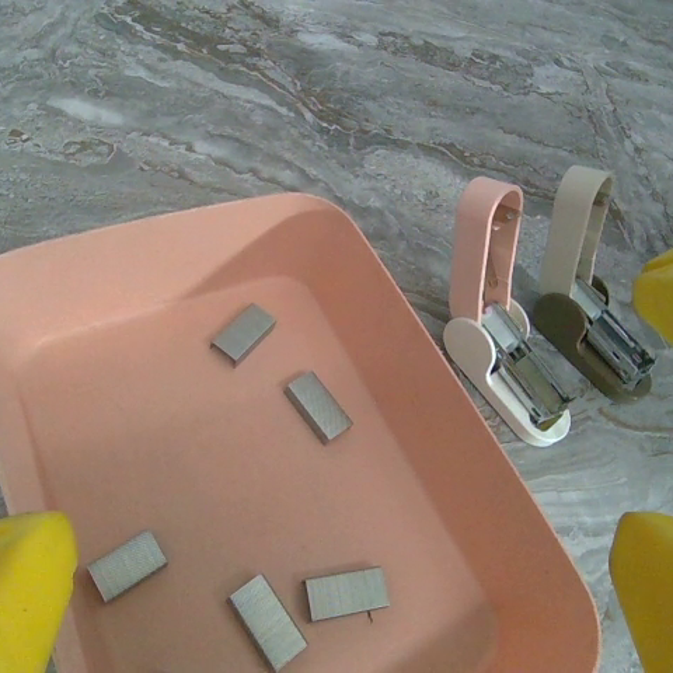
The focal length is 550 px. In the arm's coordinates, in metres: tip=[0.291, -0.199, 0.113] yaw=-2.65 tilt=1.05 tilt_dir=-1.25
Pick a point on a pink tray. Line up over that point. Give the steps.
Pink tray: pixel (121, 424)
Spot straight below the gripper: (257, 610)
Error right in the image: about -0.051 m
Error up in the image: about 0.056 m
Image right, in the arm's axes = (cos(yaw), sin(yaw)) = (cos(-2.65), sin(-2.65)) = (-0.882, -0.472)
Image up, in the arm's axes = (-sin(yaw), cos(yaw)) = (0.472, -0.882)
Move = error right * image right + error up * image up = -0.051 * (-0.882, -0.472) + 0.056 * (0.472, -0.882) = (0.071, -0.025) m
Target = tip + move = (0.291, -0.199) + (0.071, -0.025) = (0.362, -0.224) m
Distance to move = sqrt(0.071^2 + (-0.025)^2) = 0.075 m
Lined up already (within 0.02 m)? 0.075 >= 0.02, so no
